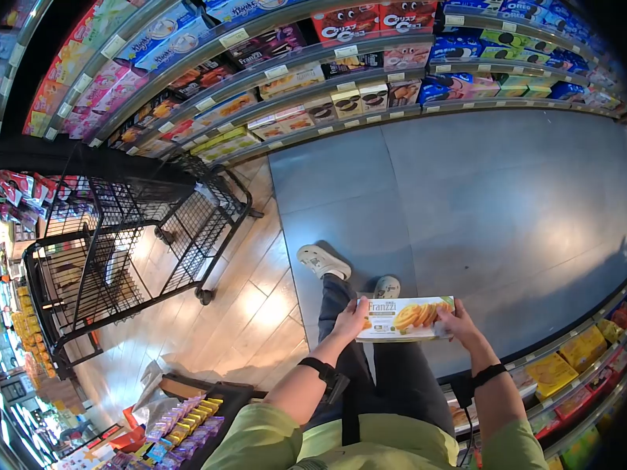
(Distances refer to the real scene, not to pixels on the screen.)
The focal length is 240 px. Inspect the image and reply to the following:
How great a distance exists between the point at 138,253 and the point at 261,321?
4.249 feet

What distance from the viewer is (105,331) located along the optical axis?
199.5cm

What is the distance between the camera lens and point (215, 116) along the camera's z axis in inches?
31.61

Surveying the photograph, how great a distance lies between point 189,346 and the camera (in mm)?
1532

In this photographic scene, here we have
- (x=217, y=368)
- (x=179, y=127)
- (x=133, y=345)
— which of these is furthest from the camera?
(x=133, y=345)

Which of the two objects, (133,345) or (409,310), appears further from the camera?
(133,345)

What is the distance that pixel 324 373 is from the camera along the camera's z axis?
379 millimetres

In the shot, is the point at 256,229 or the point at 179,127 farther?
the point at 256,229

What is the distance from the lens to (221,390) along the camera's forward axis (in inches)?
50.01

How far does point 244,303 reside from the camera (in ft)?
4.534

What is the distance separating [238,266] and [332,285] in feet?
2.101

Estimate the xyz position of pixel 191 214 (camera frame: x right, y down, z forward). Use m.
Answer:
(-0.609, -0.103, 1.094)

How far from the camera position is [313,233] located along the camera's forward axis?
1.242 meters

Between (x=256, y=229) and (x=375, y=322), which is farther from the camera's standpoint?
(x=256, y=229)

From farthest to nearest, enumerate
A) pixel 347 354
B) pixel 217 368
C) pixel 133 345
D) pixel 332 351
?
pixel 133 345 > pixel 217 368 > pixel 347 354 > pixel 332 351

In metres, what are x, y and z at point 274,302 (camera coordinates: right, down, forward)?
(-0.219, 0.383, 1.327)

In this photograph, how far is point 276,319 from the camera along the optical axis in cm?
133.5

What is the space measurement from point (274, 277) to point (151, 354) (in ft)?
5.417

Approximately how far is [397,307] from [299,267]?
2.575 ft

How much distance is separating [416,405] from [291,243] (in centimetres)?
101.8

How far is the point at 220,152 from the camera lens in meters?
1.080

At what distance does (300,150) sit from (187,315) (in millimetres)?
1355

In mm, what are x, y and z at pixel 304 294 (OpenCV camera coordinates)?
(-45, 318, 1256)
